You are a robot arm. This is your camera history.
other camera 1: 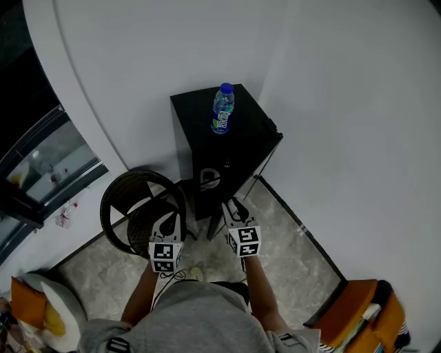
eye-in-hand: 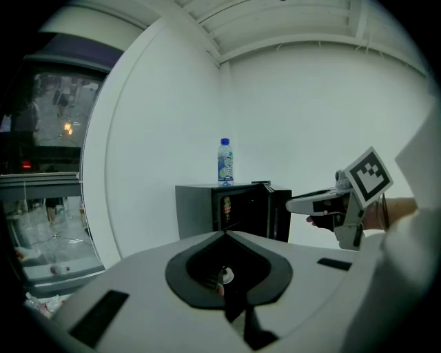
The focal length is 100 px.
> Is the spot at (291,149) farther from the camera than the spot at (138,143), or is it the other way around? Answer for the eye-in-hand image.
spot at (291,149)
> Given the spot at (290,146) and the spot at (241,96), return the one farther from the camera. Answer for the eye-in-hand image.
spot at (241,96)
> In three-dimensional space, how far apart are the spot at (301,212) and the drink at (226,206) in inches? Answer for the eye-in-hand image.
18.2
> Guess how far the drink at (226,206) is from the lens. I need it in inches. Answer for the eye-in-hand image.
23.2
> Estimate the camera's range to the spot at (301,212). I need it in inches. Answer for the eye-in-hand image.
6.2
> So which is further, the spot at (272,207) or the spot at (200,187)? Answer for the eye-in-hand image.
spot at (200,187)
